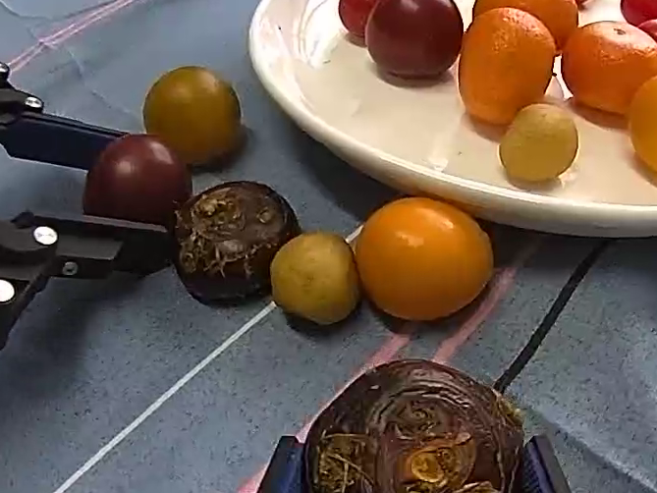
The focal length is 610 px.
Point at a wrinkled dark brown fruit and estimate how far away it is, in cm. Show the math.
Location: (414, 453)
Edges: (307, 464), (518, 464)
Span in pixels = 518 - 307 = 211 px
Real span ≈ 4.1 cm
Depth = focal length × real span / span in pixels = 610 × 4.1 / 211 = 11.9 cm
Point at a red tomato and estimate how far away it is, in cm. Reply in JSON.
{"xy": [649, 0], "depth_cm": 26.4}
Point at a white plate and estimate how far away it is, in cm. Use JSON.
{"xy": [404, 134], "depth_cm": 22.3}
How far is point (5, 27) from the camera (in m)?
0.319
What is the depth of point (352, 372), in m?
0.169
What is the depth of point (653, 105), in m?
0.196
